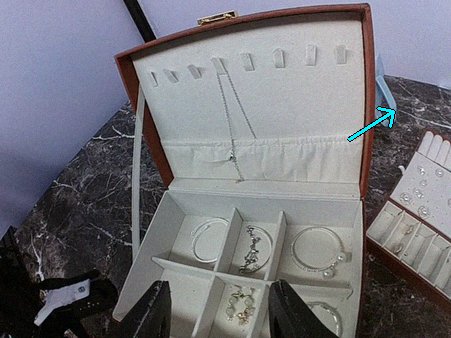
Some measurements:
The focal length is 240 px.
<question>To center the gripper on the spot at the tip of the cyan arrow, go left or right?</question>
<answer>right</answer>
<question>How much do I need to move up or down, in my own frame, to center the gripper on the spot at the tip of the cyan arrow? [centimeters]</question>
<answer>up by 4.3</answer>
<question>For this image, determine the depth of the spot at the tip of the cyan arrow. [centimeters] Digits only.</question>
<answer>27.8</answer>
